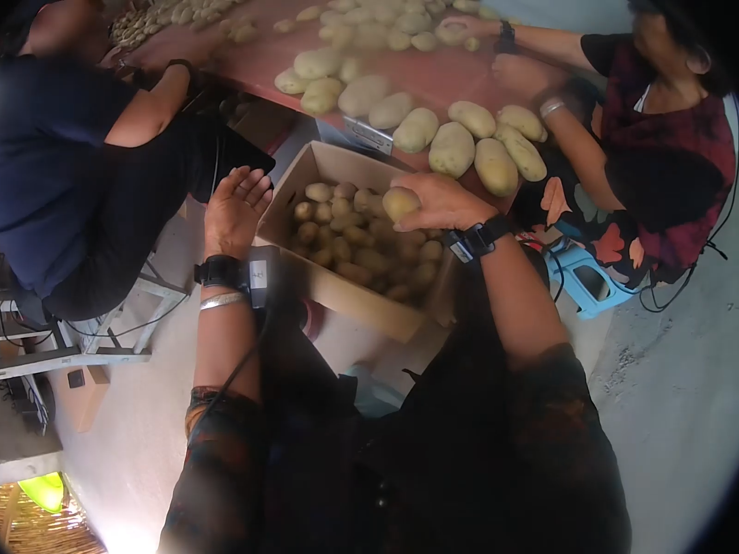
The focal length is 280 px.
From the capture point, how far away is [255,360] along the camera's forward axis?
0.285 meters

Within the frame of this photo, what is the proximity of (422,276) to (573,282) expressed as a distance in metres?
0.542

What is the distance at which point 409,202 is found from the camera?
35.2cm

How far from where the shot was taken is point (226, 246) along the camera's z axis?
294 mm

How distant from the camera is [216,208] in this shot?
288 millimetres

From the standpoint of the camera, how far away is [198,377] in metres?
0.247

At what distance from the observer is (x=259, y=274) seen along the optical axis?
0.964 feet

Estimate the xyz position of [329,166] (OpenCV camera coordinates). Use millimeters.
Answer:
(-100, -285, 688)

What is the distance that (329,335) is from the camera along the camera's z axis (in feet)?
2.560

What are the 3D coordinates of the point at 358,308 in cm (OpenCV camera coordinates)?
(-2.5, 7.2, 64.5)

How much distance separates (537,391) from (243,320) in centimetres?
31.1

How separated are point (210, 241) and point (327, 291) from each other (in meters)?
0.336

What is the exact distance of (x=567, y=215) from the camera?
45.0 cm

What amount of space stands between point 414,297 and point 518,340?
0.385 meters

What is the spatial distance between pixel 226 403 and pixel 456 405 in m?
0.257

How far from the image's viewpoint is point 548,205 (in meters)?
0.450

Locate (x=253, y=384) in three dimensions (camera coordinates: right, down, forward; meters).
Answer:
(-0.126, 0.117, 0.277)
